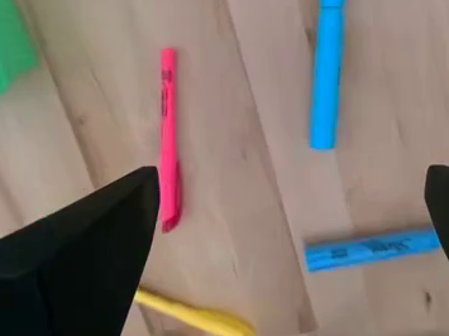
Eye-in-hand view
To drag a selection box from the center of the pink marker at column 168, row 135 to the center of the yellow marker at column 189, row 313 in top-origin pixel coordinates, would the y displacement be positive or negative? positive
To crop the yellow marker at column 189, row 313 out of the photo while keeping the pink marker at column 168, row 135, which edge should you trim from: top or bottom? bottom
